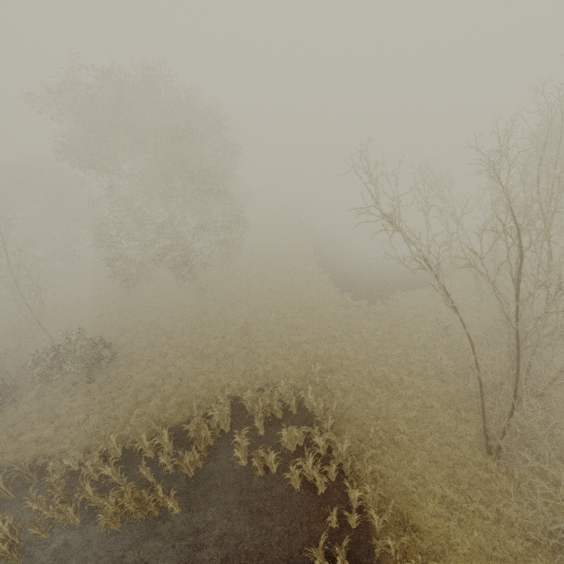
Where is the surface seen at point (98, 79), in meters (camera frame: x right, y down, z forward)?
(-12.94, -14.24, 19.86)

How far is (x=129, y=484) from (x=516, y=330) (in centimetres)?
1484

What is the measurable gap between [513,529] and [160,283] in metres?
30.0

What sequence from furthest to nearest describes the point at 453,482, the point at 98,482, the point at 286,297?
the point at 286,297 → the point at 98,482 → the point at 453,482

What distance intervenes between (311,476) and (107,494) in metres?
9.07

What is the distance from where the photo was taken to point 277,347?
60.5 feet

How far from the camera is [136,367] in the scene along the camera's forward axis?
19.0 metres

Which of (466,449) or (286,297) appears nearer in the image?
(466,449)

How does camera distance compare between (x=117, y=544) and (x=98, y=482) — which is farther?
(x=98, y=482)

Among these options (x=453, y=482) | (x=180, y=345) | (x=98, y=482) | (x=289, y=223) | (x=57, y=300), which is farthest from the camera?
(x=289, y=223)

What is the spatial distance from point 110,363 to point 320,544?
55.7ft

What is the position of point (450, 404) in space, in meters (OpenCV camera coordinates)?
(7.87, 5.69, 13.15)

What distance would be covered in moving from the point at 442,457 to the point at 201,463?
10237 millimetres

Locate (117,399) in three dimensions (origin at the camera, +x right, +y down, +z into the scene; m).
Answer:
(-9.59, 6.86, 16.45)

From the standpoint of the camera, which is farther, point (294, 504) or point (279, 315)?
point (279, 315)

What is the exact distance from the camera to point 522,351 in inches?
335

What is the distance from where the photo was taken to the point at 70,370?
19125mm

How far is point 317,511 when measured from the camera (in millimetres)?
10570

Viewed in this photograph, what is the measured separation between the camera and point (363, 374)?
15.0 m

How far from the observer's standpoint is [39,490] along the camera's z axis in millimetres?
12969

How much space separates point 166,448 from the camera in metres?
12.5

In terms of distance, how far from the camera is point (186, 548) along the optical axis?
10250mm
